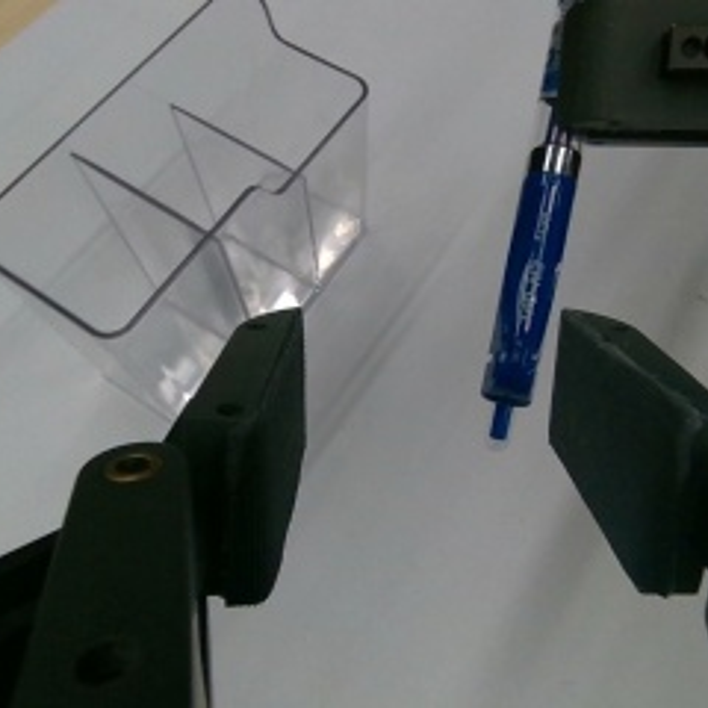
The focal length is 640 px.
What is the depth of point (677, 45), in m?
0.12
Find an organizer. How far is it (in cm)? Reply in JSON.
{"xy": [175, 228], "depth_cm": 20.4}
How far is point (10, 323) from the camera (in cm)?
28.4
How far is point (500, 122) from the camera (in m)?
0.33
